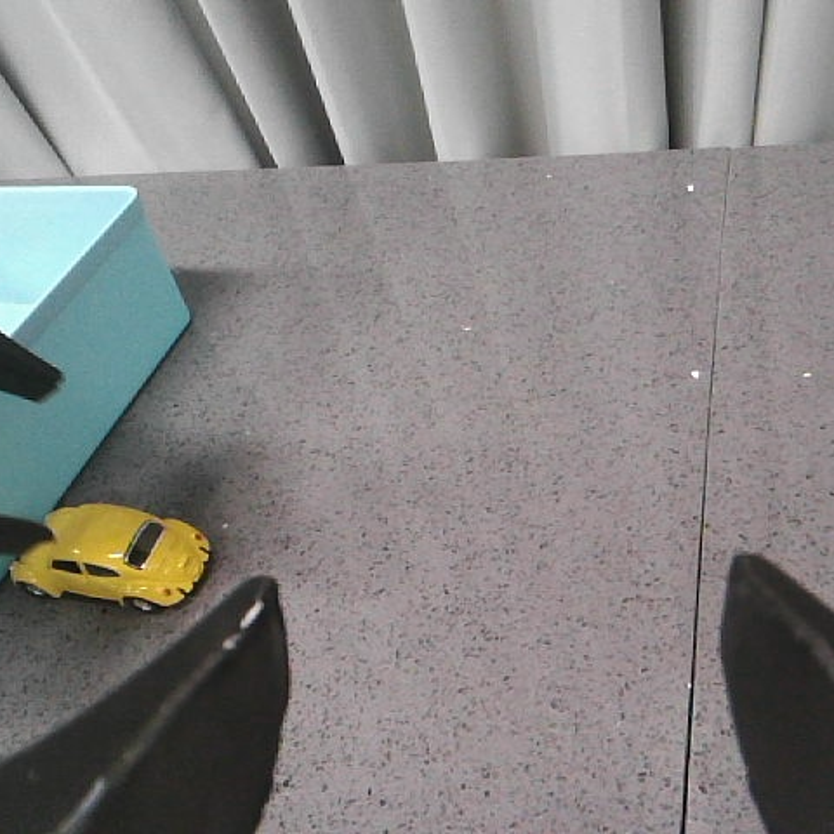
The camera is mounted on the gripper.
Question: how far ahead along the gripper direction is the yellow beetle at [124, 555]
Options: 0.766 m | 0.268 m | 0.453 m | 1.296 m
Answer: 0.268 m

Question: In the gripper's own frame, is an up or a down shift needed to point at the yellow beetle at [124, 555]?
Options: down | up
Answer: down

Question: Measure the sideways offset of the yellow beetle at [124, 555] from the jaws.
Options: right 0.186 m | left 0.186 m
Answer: left 0.186 m

